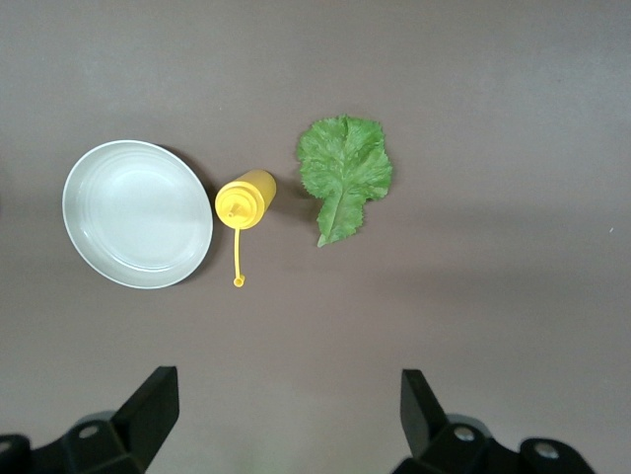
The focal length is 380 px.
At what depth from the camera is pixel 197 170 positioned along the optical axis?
50.0cm

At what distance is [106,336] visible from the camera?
574mm

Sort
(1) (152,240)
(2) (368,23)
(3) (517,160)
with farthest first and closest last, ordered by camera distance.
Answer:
1. (1) (152,240)
2. (3) (517,160)
3. (2) (368,23)

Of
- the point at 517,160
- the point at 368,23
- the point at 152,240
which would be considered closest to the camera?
the point at 368,23

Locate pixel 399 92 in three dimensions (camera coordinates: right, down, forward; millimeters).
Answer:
(100, -178, 464)

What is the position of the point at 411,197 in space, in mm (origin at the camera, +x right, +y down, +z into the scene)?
(122, -54, 499)

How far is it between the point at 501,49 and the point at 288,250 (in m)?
0.360

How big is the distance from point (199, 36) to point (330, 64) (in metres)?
0.161

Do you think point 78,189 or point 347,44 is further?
point 78,189

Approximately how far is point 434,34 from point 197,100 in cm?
29.7

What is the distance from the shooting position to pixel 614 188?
1.592 feet

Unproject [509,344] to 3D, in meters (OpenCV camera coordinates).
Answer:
(0.279, 0.154, 0.552)

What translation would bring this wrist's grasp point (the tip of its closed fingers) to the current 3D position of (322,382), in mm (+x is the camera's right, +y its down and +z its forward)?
(18, 160, 419)

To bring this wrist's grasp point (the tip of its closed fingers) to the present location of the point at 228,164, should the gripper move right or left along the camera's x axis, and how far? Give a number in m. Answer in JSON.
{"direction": "left", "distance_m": 0.106}

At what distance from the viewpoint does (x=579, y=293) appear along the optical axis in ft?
1.728

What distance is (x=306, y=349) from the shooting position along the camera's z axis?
0.568 m

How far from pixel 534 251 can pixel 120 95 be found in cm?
57.8

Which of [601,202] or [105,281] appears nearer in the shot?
[601,202]

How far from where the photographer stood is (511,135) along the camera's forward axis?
47.3 cm

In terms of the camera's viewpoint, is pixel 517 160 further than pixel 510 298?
No

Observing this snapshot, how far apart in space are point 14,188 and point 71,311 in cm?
19.0

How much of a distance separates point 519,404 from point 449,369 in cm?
12.7

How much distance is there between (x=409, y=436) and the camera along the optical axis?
13.4 cm

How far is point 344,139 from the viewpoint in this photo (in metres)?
0.474

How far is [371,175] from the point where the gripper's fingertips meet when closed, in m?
0.348

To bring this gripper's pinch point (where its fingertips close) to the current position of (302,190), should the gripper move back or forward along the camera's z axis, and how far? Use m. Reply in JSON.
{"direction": "forward", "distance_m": 0.339}

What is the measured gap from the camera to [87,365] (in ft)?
1.938
